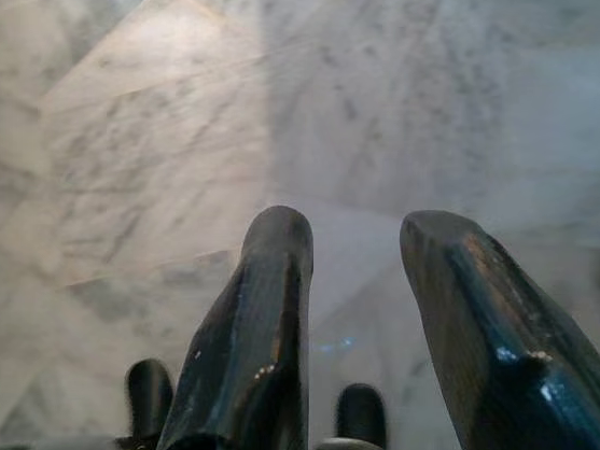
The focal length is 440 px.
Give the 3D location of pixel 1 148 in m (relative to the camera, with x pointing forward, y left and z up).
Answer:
(0.827, 0.559, 0.145)

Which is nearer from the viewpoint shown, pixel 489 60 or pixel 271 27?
pixel 489 60

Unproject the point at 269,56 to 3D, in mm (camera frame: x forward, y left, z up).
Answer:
(727, 51, 284)

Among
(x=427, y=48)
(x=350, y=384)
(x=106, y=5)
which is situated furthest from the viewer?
(x=106, y=5)

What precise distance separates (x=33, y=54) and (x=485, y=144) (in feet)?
2.756

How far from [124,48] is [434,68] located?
54.8 cm

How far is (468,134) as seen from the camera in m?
0.653

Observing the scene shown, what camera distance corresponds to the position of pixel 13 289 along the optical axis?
759 mm

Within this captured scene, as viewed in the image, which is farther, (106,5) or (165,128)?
(106,5)

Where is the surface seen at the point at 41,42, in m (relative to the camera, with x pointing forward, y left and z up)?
(0.838, 0.496, 0.351)

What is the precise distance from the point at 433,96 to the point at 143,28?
529 millimetres

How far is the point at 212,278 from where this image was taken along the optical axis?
0.683 metres

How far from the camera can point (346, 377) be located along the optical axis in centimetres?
63.2

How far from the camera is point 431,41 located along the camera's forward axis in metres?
0.686

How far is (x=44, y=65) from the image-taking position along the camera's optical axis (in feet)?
2.723

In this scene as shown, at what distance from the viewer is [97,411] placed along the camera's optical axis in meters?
0.681

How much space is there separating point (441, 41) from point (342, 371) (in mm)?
537

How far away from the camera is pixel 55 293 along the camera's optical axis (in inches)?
28.91

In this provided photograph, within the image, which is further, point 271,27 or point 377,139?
point 271,27

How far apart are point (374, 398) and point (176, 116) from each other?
54.7cm

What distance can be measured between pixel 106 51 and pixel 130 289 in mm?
441

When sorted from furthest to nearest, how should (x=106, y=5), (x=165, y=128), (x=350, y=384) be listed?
(x=106, y=5) > (x=165, y=128) > (x=350, y=384)

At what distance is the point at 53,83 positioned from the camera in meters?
0.819
